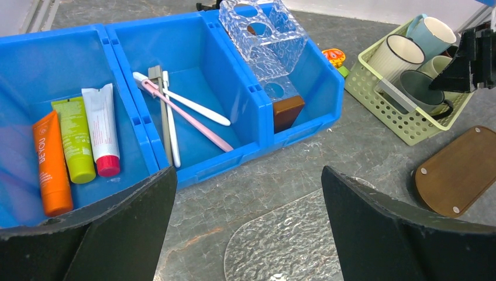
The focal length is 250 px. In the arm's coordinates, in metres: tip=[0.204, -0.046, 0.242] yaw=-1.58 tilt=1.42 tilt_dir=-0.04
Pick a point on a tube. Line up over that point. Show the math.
Tube: at (69, 108)
Spot straight below the gripper: (215, 240)
Error right in the image ≈ -0.233 m
Error up in the image ≈ 0.177 m
Image right, in the arm's axes = (cos(yaw), sin(yaw)) = (cos(-1.58), sin(-1.58)) = (-0.009, -1.000)
Image up, in the arm's axes = (-sin(yaw), cos(yaw)) = (1.000, -0.009)
Move = error right × image right + error up × image up = -0.233 × (-0.009, -1.000) + 0.177 × (1.000, -0.009) = (0.179, 0.231) m
Goal = tip + move = (0.204, -0.046) + (0.179, 0.231) = (0.383, 0.185) m
Length of the move = √(0.179² + 0.231²) = 0.292 m
Already lined up (within 0.02 m)? 0.292 ≥ 0.02, so no
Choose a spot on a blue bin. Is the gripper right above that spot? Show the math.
Blue bin: at (57, 61)
Spot straight below the gripper: (215, 240)
Error right in the image ≈ -0.239 m
Error up in the image ≈ 0.212 m
Image right, in the arm's axes = (cos(yaw), sin(yaw)) = (cos(-1.58), sin(-1.58)) = (-0.009, -1.000)
Image up, in the arm's axes = (-sin(yaw), cos(yaw)) = (1.000, -0.009)
Move = error right × image right + error up × image up = -0.239 × (-0.009, -1.000) + 0.212 × (1.000, -0.009) = (0.214, 0.237) m
Goal = tip + move = (0.204, -0.046) + (0.214, 0.237) = (0.418, 0.191) m
Length of the move = √(0.214² + 0.237²) = 0.319 m
Lined up (within 0.02 m)? 0.319 ≥ 0.02, so no
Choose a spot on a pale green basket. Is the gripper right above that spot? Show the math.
Pale green basket: at (414, 125)
Spot straight below the gripper: (215, 240)
Error right in the image ≈ 0.353 m
Error up in the image ≈ 0.205 m
Image right, in the arm's axes = (cos(yaw), sin(yaw)) = (cos(-1.58), sin(-1.58)) = (-0.009, -1.000)
Image up, in the arm's axes = (-sin(yaw), cos(yaw)) = (1.000, -0.009)
Move = error right × image right + error up × image up = 0.353 × (-0.009, -1.000) + 0.205 × (1.000, -0.009) = (0.202, -0.355) m
Goal = tip + move = (0.204, -0.046) + (0.202, -0.355) = (0.406, -0.401) m
Length of the move = √(0.202² + (-0.355)²) = 0.408 m
Lined up (within 0.02 m)? 0.408 ≥ 0.02, so no
